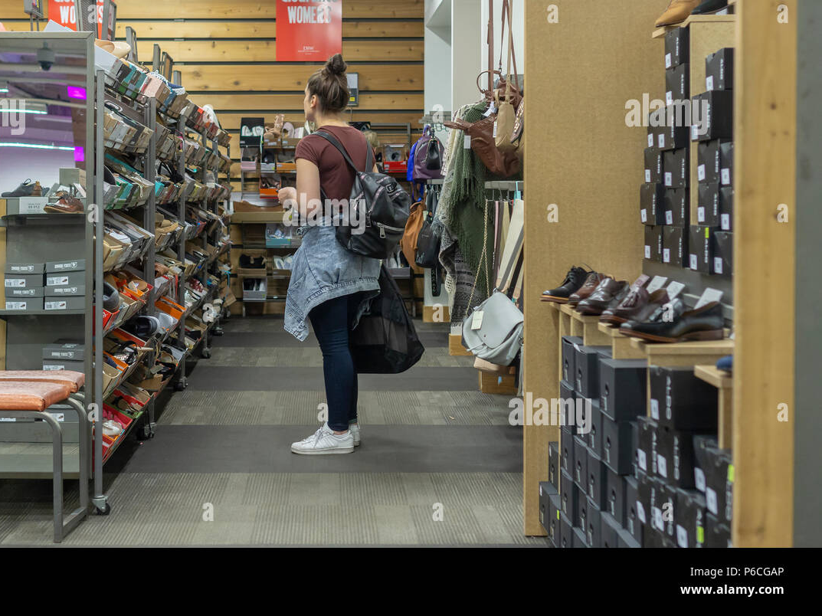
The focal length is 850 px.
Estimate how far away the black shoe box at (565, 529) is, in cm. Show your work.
Edge pixels: (563, 512), (563, 547)
True size: about 10.2 cm
Size in pixels = 547 - 512 = 35 px
Depth = focal length * true size / size in pixels = 850 * 10.2 / 35 = 247.7 cm
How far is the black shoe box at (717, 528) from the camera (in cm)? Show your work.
Edge pixels: (707, 512), (707, 547)
True size: about 6.8 cm
Size in pixels = 547 - 512 = 35 px
Depth = focal length * true size / size in pixels = 850 * 6.8 / 35 = 165.1 cm
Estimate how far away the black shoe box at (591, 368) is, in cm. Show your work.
Edge pixels: (591, 346), (591, 398)
True size: about 13.9 cm
Size in pixels = 398 - 346 = 52 px
Depth = focal length * true size / size in pixels = 850 * 13.9 / 52 = 227.2 cm
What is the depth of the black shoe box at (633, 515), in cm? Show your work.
Edge pixels: (633, 476), (639, 544)
True size: about 16.4 cm
Size in pixels = sqrt((639 - 633)^2 + (544 - 476)^2) = 68 px
Depth = focal length * true size / size in pixels = 850 * 16.4 / 68 = 205.0 cm
